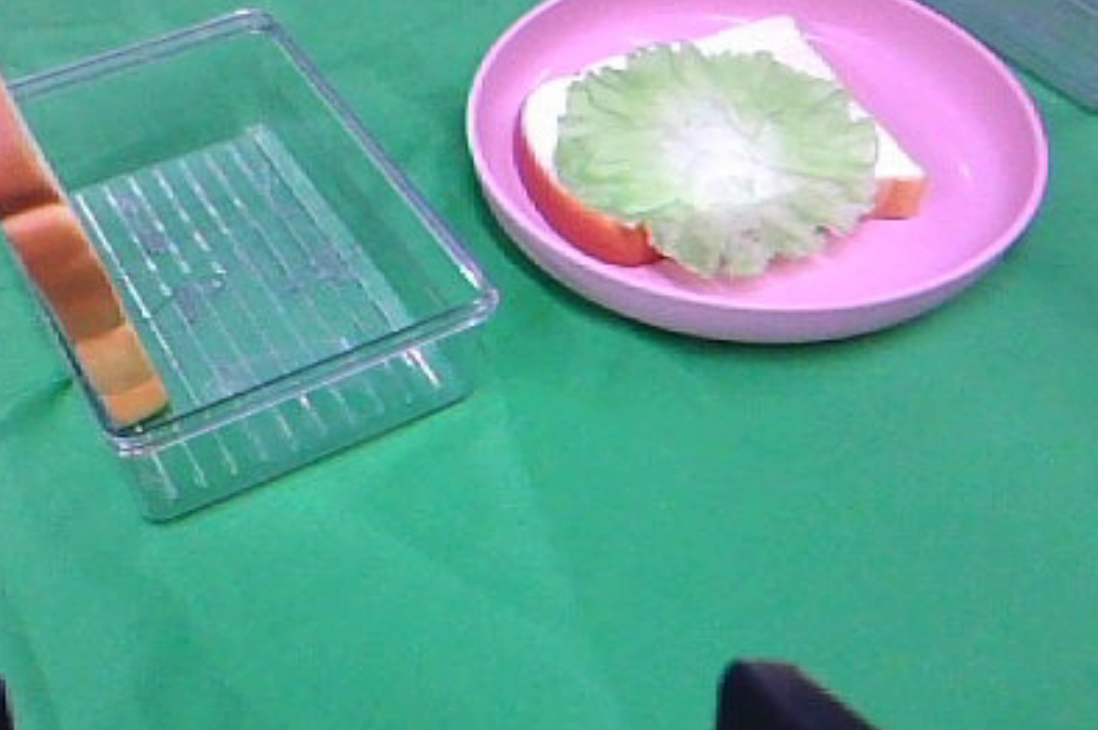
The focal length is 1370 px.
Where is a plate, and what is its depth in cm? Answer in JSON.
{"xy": [934, 87], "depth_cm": 54.9}
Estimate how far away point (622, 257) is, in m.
0.492
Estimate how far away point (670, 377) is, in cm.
47.6
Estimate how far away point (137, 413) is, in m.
0.466
